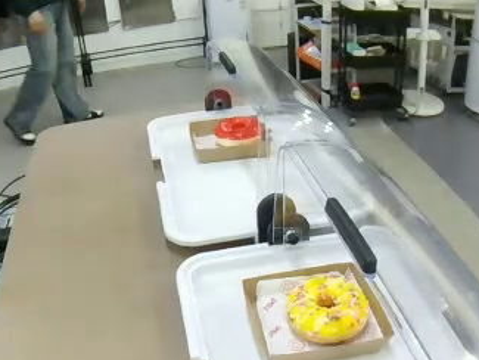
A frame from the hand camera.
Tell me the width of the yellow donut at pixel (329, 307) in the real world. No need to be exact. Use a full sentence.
The width across the yellow donut at pixel (329, 307) works out to 9 cm.

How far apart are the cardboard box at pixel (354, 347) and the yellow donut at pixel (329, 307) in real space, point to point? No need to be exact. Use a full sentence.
As the crow flies, the cardboard box at pixel (354, 347) to the yellow donut at pixel (329, 307) is 6 cm.

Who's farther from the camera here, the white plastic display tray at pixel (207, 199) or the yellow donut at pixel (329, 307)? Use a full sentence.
Of the white plastic display tray at pixel (207, 199) and the yellow donut at pixel (329, 307), the more distant from the viewpoint is the white plastic display tray.

